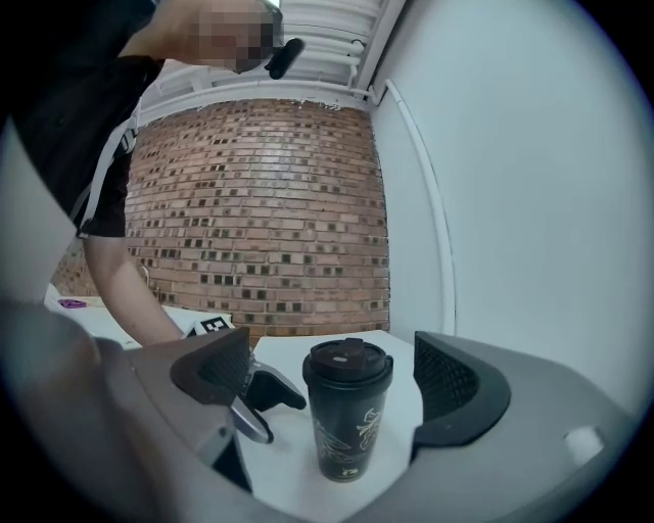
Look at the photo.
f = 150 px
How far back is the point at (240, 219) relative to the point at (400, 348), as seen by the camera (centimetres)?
~21.1 centimeters.
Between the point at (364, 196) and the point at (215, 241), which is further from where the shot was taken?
The point at (364, 196).
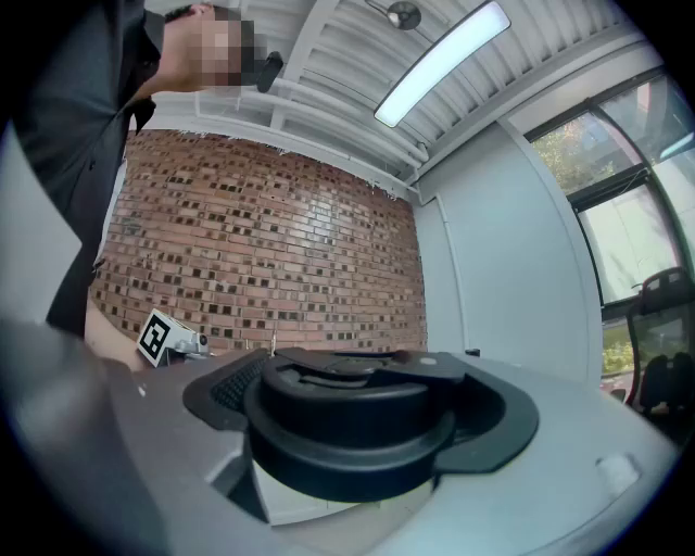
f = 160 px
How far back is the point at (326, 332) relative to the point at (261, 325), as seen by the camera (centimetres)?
~16.8 centimeters.
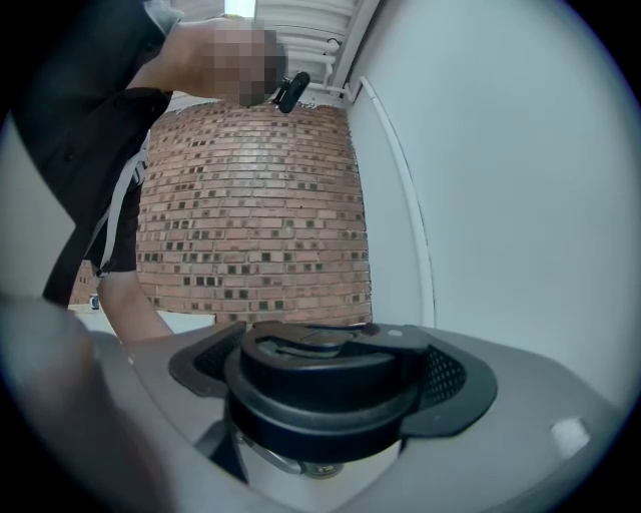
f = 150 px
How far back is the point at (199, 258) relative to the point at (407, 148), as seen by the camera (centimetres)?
~14.0 centimeters.
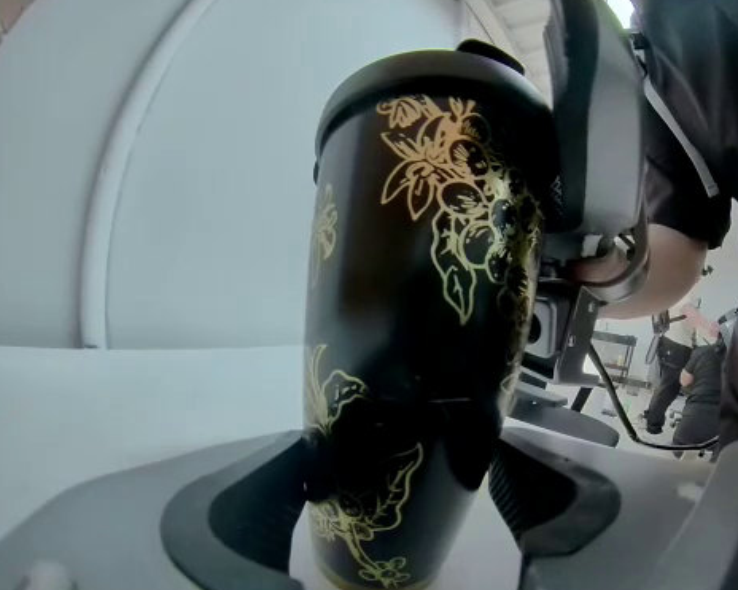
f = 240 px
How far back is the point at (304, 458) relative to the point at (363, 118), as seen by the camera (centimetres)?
~2.2 centimeters.
